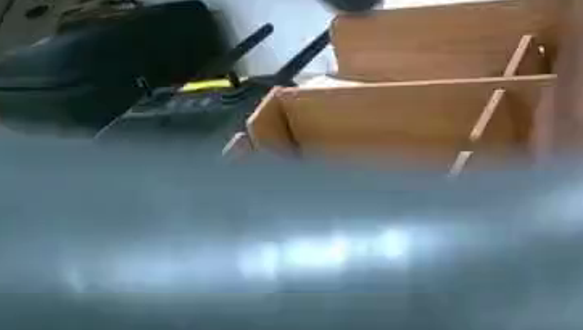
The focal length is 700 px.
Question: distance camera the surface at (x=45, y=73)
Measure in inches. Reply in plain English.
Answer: The depth is 31.8 inches.

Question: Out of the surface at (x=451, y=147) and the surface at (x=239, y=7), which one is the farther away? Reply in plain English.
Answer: The surface at (x=239, y=7), by depth.

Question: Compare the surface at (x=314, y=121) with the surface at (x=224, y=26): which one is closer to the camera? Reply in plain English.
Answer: The closer one is the surface at (x=314, y=121).

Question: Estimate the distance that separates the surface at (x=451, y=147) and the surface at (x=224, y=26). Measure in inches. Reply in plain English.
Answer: Close to 27.0 inches.

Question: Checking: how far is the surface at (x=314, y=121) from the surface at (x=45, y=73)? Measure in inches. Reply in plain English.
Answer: It's about 23.6 inches.

